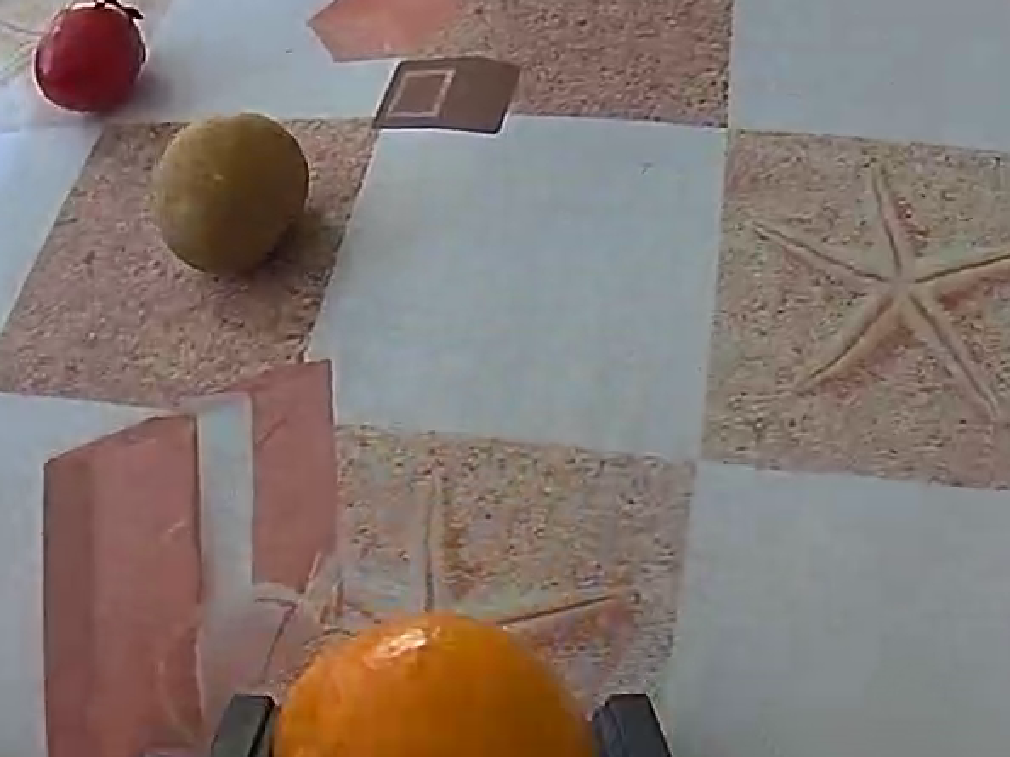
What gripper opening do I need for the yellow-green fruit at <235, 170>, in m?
The breadth of the yellow-green fruit at <235, 170> is about 0.027 m.

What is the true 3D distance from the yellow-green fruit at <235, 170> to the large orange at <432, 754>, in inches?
Between the yellow-green fruit at <235, 170> and the large orange at <432, 754>, the distance is 3.9 in.

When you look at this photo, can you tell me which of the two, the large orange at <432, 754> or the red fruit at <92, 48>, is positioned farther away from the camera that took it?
Looking at the large orange at <432, 754> and the red fruit at <92, 48>, the one further back is the red fruit.

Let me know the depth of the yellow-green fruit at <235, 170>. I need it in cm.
The yellow-green fruit at <235, 170> is at a depth of 16.0 cm.

